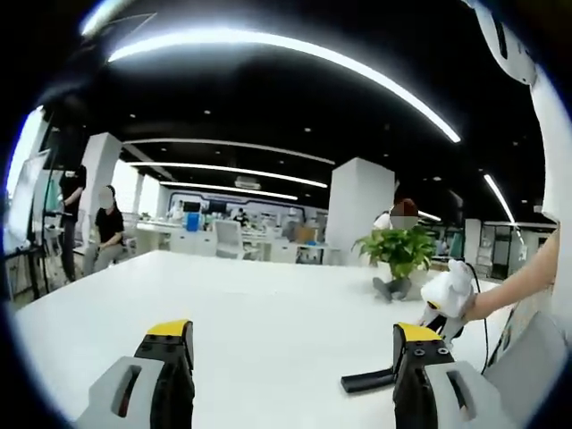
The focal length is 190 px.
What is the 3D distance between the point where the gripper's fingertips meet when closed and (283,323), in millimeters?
344

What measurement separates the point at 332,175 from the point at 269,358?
4.22 m

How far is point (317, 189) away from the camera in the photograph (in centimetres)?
508.3

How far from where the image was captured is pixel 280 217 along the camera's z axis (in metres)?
5.03

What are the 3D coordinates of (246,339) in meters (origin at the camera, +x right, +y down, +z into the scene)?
(-0.099, 0.218, 0.323)

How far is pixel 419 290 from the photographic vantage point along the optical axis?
0.62 metres

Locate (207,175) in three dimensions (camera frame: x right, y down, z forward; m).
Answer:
(-2.518, -1.548, 4.841)

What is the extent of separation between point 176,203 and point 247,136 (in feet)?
10.45

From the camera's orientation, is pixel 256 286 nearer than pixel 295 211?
Yes

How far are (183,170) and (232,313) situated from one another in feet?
18.47

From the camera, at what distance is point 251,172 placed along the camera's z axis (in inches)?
184.76

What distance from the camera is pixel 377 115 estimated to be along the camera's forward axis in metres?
2.00

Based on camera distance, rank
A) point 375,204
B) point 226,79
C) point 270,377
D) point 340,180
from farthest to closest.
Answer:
point 340,180 > point 375,204 > point 226,79 > point 270,377

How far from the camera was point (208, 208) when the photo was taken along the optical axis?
4793 mm

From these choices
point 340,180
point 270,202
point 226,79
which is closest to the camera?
point 226,79

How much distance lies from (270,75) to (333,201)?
2840 millimetres

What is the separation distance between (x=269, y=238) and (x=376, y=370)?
10.393 feet

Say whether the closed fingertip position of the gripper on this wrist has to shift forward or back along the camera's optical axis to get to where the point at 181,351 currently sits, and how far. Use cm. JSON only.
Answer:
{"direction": "back", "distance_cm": 5.6}

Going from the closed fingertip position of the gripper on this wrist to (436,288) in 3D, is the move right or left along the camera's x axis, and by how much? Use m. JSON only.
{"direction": "right", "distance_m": 0.206}

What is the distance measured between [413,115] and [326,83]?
1.19 meters

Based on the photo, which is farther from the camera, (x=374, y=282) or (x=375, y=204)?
(x=375, y=204)

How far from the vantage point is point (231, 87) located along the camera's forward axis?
5.689 feet

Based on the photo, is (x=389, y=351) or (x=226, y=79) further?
(x=226, y=79)

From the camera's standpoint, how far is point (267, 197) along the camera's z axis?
4972 mm

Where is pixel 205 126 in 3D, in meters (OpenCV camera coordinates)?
(-1.555, -1.771, 2.619)

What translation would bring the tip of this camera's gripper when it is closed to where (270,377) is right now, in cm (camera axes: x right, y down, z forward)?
(-3.6, 17.5, 9.8)

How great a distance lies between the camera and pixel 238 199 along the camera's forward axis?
16.056ft
